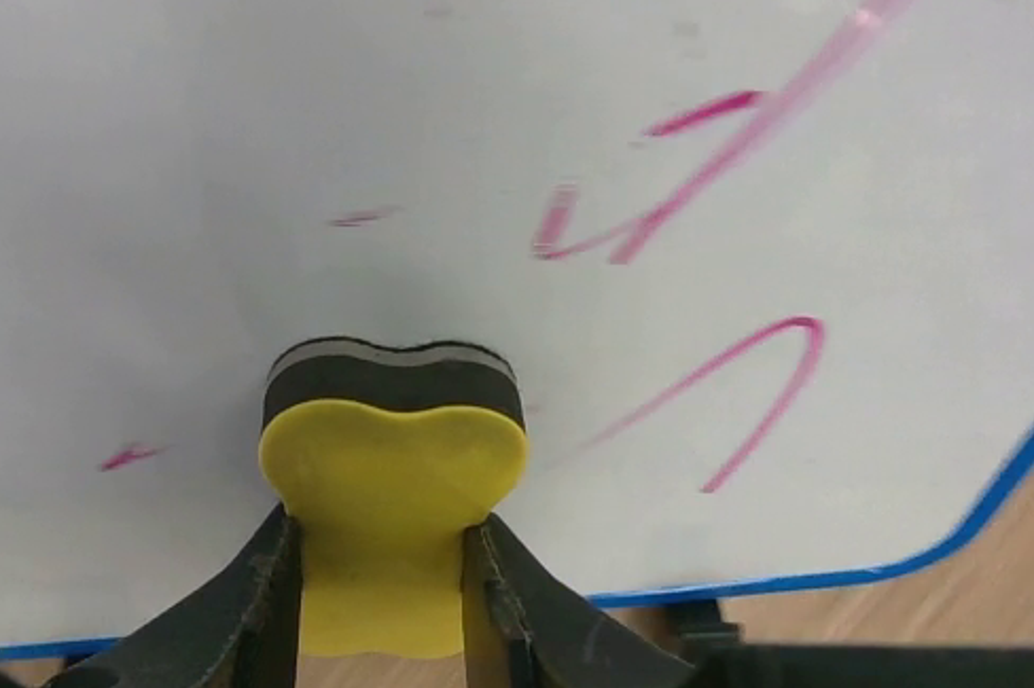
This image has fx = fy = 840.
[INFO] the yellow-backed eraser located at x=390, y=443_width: 3 centimetres
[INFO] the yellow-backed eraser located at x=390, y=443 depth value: 12 centimetres
